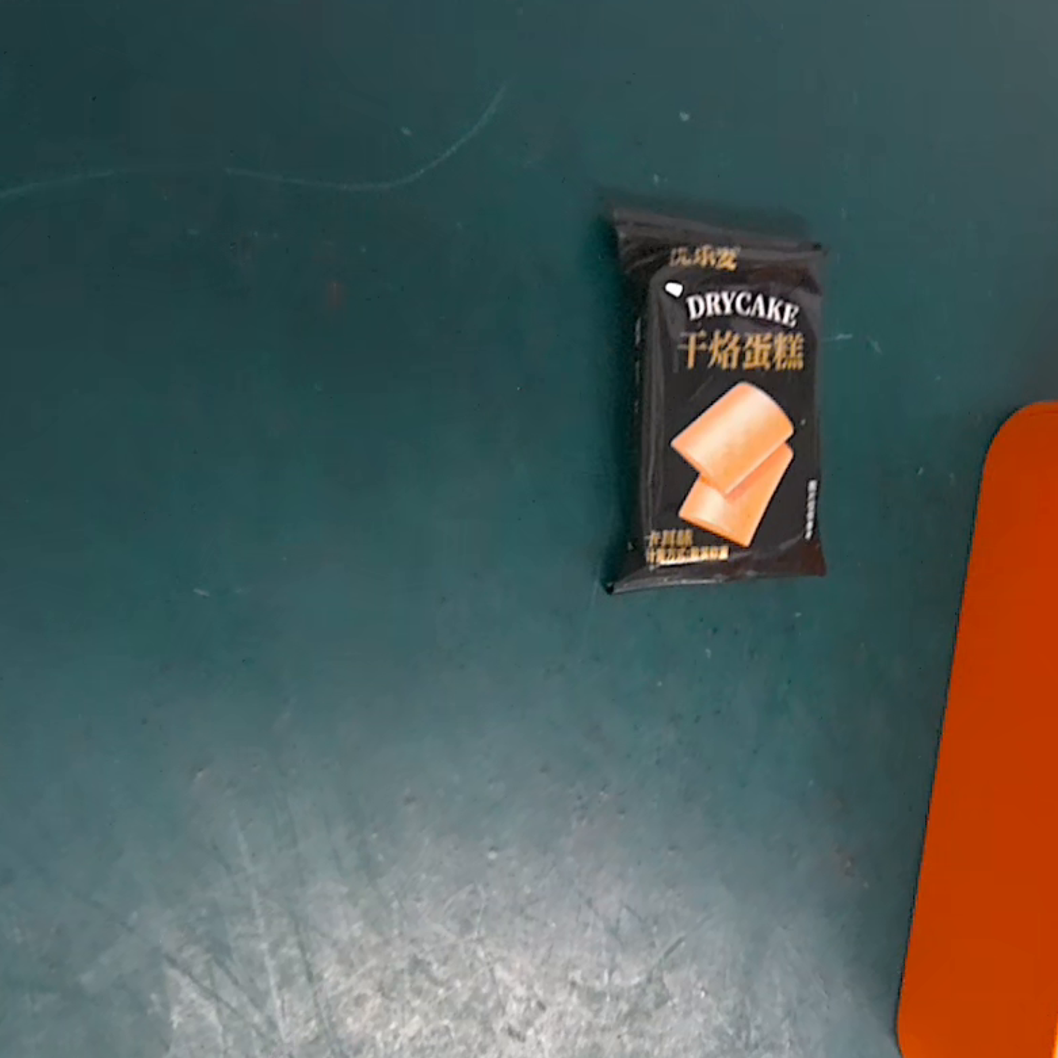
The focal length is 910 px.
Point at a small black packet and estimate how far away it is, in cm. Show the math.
Pixel: (724, 290)
Edges: (636, 400), (816, 400)
Size in pixels = 816 - 636 = 180 px
Real size ≈ 4.1 cm
Distance from the camera = focal length × real size / size in pixels = 910 × 4.1 / 180 = 20.7 cm
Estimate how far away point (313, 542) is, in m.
0.18
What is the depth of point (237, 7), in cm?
16.7
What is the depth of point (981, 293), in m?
0.23
